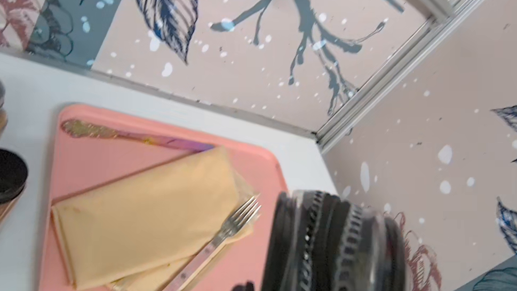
Operator: Which way should the pink tray at (91, 161) slide to get farther from the centre of the photo, left or right?
Robot: Left.
Operator: If this photo were cut into a left photo and a right photo, which one, left or right, would the yellow cloth at (141, 223) mostly be missing from?
Robot: Right.
